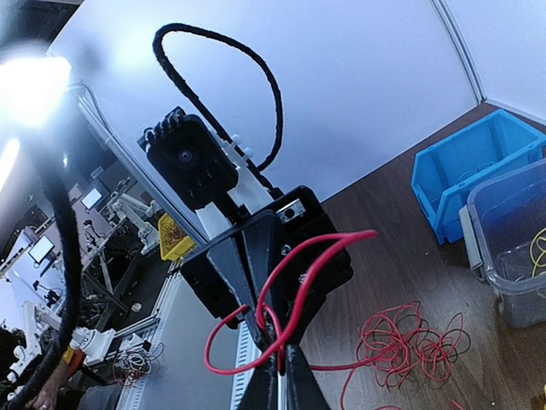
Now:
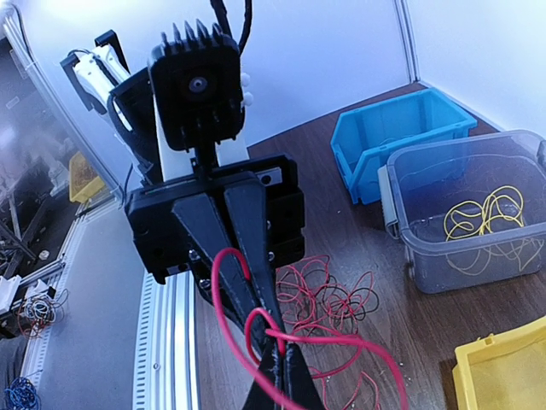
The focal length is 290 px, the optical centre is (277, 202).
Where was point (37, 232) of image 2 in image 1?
[129, 286]
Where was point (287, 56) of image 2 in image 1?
[356, 101]
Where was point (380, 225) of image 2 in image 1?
[468, 263]
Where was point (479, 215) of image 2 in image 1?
out of view
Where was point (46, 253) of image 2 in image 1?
[138, 305]
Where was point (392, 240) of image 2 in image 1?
[481, 276]
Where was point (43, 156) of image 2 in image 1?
[130, 217]
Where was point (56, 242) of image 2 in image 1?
[148, 295]
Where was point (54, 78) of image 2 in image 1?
[134, 149]
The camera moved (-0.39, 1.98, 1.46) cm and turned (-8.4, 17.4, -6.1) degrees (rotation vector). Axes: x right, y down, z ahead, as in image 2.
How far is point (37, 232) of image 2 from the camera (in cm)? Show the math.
Match in image 1: (129, 286)
Lens distortion: too large to triangulate
Estimated depth: about 291.2 cm
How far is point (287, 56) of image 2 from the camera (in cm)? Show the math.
Match in image 1: (356, 101)
Lens distortion: too large to triangulate
Estimated depth: about 70.9 cm
